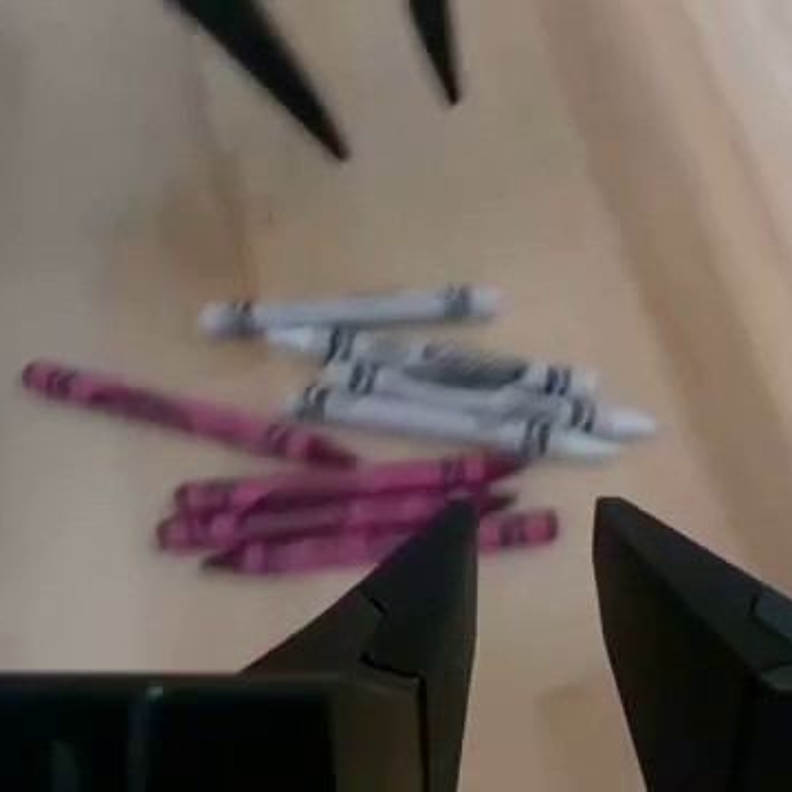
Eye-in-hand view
how far left-right is the magenta crayon near (86, 388) relative to the hand
I need it in cm.
left: 11.4

Would you say the maroon crayon near (471, 469) is left or right of the gripper?
left

Forward gap along the gripper's pointing direction between gripper tips and the maroon crayon near (471, 469) in cm?
7.5

How far does the arm still need to advance before the fingertips are even with the magenta crayon near (86, 388) in cm?
8.2

